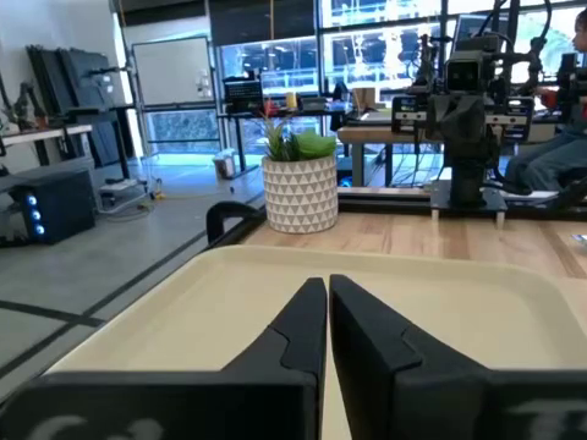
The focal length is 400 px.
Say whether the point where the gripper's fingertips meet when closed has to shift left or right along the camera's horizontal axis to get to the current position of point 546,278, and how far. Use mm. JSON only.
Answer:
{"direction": "right", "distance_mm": 281}

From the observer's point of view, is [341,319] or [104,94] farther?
[104,94]

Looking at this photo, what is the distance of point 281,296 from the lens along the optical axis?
18.72 inches

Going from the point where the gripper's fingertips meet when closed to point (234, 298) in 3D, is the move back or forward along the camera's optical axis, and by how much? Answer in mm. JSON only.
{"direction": "forward", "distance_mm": 368}

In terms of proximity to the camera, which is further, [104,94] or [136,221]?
[104,94]

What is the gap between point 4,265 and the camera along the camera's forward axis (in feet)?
9.93

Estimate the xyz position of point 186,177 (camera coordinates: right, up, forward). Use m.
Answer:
(-1.453, 0.569, 5.355)

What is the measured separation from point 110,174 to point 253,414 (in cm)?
550.4

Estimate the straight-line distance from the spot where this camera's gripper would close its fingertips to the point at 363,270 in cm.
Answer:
42.9

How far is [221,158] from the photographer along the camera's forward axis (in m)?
5.00

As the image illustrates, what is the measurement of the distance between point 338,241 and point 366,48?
172.72 inches

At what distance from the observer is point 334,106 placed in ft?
14.63

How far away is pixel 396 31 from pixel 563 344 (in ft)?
15.17

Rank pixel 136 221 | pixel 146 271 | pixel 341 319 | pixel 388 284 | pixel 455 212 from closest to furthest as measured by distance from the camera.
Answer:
1. pixel 341 319
2. pixel 388 284
3. pixel 455 212
4. pixel 146 271
5. pixel 136 221

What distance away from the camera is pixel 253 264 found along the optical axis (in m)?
0.57

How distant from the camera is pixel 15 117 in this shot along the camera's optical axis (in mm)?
3607

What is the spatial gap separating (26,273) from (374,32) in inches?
161.44

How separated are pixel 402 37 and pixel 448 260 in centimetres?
446.7

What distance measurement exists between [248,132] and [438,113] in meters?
5.07

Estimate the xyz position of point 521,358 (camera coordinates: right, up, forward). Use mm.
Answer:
(198, -121, 342)

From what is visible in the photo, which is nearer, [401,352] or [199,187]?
[401,352]

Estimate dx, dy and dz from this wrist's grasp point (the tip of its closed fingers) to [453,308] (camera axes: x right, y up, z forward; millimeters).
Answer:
(163, -75, 316)

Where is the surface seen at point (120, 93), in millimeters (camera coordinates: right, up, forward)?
(-2363, 1724, 5358)

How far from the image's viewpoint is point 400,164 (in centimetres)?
349.4

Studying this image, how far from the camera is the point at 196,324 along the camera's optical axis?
0.43 metres

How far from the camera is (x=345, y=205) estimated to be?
79.0 centimetres

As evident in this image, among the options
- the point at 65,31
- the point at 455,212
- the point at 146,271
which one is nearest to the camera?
the point at 455,212
